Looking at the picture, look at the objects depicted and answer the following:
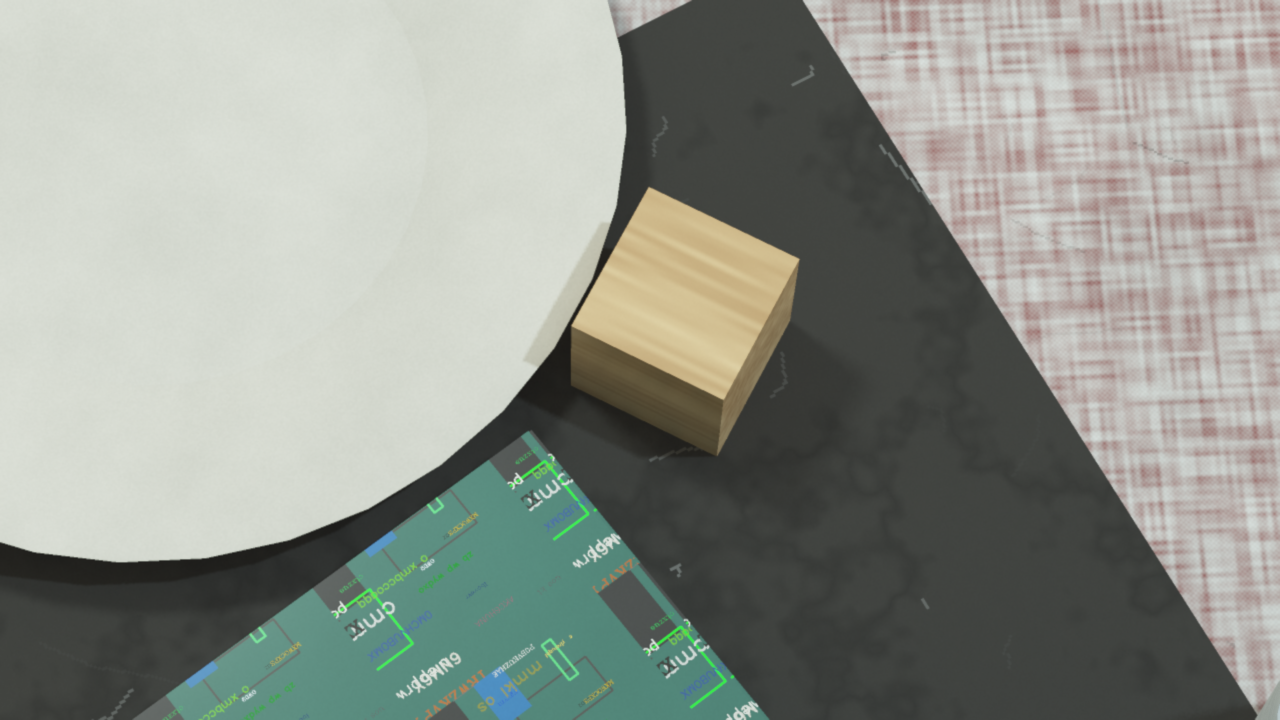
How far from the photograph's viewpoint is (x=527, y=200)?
3.344 feet

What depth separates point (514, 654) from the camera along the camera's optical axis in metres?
0.967

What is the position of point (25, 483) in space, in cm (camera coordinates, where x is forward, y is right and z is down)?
(98.8, -15.4, 3.1)

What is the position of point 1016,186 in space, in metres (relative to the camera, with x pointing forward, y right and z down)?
(1.038, 0.099, -0.046)

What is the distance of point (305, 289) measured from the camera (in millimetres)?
1018

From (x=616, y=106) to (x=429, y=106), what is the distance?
51 mm

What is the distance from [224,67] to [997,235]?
0.208m

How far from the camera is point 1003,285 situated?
1028 millimetres

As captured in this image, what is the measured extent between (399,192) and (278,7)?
0.063 meters

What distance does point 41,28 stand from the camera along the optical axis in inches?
41.07

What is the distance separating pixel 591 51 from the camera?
1.030 metres

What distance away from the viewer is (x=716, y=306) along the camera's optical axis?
97.8 cm

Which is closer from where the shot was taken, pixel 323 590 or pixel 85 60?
pixel 323 590

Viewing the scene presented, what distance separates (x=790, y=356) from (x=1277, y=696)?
185 millimetres

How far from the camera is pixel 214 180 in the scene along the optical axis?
3.375 feet

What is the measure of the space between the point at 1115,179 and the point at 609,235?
0.442 ft

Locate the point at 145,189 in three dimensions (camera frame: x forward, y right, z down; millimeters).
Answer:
(1027, -129, -44)

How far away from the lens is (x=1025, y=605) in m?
0.996

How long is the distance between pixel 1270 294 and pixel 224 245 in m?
0.273
